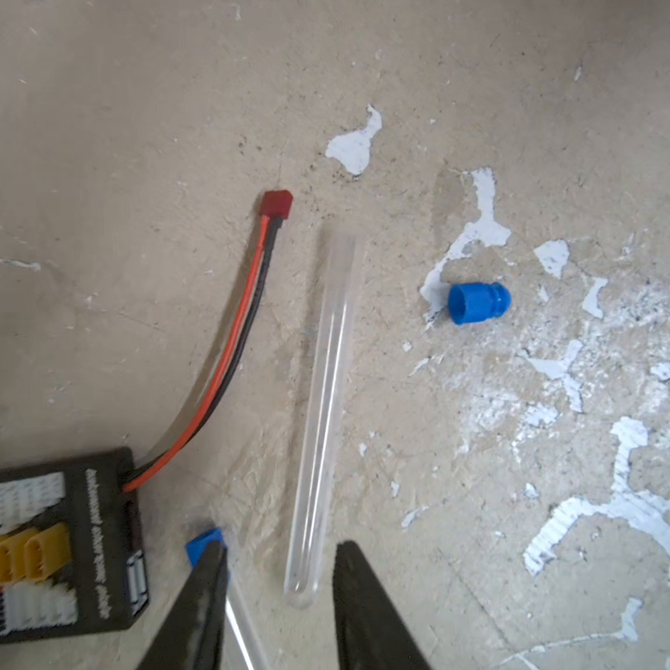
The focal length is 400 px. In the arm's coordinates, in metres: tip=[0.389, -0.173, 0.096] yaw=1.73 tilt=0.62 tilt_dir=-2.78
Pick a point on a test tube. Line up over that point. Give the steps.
Test tube: pixel (319, 415)
Spot straight below the gripper: (308, 490)
Error right in the picture ≈ 0.005 m
Error up in the picture ≈ 0.030 m
Picture right, in the arm's axes = (cos(yaw), sin(yaw)) = (cos(1.73), sin(1.73)) = (-0.159, 0.987)
Picture up, in the arm's axes = (-sin(yaw), cos(yaw)) = (-0.987, -0.159)
Move = error right × picture right + error up × picture up = 0.005 × (-0.159, 0.987) + 0.030 × (-0.987, -0.159) = (-0.030, 0.000) m
New position = tip + move = (0.389, -0.173) + (-0.030, 0.000) = (0.359, -0.173) m
Length of the move = √((-0.030)² + 0.000²) = 0.030 m
Lined up to begin with (within 0.02 m)? 0.030 ≥ 0.02, so no
